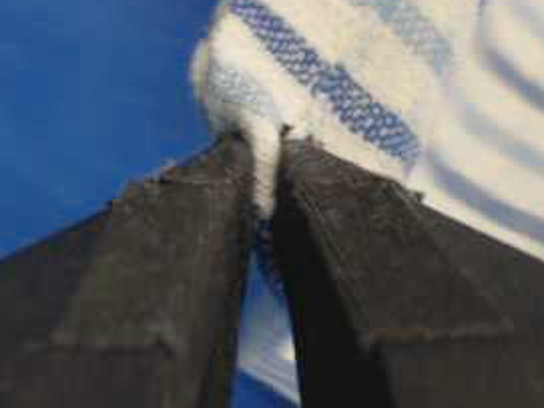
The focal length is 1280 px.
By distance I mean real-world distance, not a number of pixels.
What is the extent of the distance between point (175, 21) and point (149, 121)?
0.03 metres

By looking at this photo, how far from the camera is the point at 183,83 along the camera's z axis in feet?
0.88

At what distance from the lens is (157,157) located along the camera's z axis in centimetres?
25.9

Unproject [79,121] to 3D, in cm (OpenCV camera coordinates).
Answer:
(-4.0, -1.7, 26.3)

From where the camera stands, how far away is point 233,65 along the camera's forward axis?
0.17 m

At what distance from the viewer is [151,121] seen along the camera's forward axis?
26.3 centimetres

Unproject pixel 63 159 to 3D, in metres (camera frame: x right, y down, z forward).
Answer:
(-0.043, -0.009, 0.259)

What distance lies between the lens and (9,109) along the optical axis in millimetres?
264

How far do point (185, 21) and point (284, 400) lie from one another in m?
0.09

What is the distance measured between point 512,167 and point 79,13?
0.10m

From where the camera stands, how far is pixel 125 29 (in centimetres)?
27.1

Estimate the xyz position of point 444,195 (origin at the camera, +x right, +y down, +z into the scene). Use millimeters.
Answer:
(32, -2, 242)

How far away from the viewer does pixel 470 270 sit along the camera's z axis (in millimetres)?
99

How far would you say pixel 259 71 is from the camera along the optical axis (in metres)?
0.17

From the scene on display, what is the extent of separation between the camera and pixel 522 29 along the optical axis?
25.7 centimetres
